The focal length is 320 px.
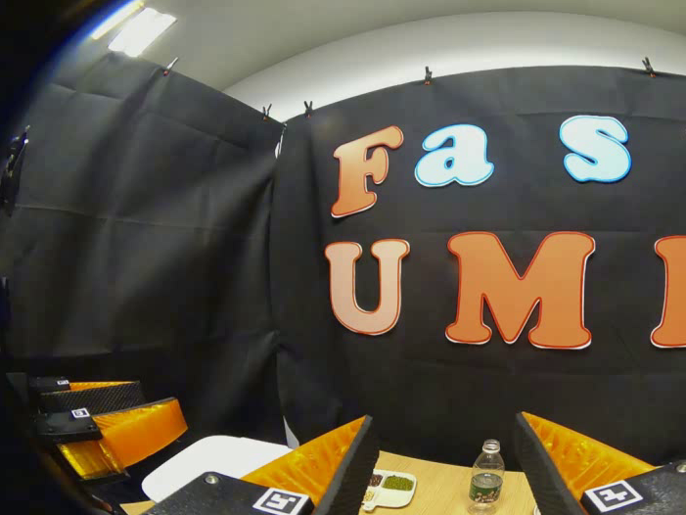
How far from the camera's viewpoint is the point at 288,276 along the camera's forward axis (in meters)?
1.067

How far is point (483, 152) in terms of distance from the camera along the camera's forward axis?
74.0 cm

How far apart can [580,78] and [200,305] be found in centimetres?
146.7

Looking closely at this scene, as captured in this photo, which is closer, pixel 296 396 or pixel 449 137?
pixel 449 137

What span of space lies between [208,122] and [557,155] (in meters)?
1.179

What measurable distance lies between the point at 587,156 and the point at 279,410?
1338 mm

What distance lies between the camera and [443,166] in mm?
805

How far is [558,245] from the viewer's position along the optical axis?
0.591 metres

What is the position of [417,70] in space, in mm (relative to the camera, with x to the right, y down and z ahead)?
(209, -798, 963)

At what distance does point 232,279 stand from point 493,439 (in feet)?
3.253

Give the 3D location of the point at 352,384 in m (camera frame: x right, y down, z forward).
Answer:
(0.010, 0.439, 0.903)

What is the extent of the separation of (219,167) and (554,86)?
3.800 feet

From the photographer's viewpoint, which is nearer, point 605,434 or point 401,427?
point 605,434

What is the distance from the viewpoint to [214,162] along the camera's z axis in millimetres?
1076

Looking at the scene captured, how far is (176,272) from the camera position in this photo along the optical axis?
3.101 feet

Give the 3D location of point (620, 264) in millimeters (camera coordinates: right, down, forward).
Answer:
(603, 7, 492)

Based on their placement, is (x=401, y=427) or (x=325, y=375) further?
(x=325, y=375)

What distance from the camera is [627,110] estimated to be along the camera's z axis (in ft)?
1.625

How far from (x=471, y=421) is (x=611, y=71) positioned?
1254 millimetres

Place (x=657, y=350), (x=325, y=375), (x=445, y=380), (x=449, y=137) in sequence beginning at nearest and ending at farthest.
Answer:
(x=657, y=350), (x=445, y=380), (x=449, y=137), (x=325, y=375)

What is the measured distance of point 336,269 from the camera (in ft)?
3.176

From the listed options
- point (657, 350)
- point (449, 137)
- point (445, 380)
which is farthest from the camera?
point (449, 137)

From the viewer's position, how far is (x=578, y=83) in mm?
588
